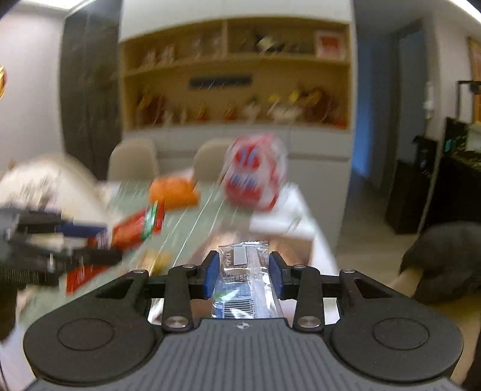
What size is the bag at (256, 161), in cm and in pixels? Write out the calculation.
Real span ~ 21.5 cm
Endpoints: (246, 206), (263, 134)
Apparent span = sqrt((263 - 246)**2 + (206 - 134)**2) = 74 px
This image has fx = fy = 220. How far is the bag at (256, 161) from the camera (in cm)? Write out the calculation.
Distance from the camera = focal length * real span / apparent span = 220 * 21.5 / 74 = 63.9 cm
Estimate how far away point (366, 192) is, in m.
2.786
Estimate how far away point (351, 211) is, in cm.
231.4
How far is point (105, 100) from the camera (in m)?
1.425
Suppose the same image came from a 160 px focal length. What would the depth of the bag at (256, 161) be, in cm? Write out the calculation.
Distance from the camera = focal length * real span / apparent span = 160 * 21.5 / 74 = 46.5 cm
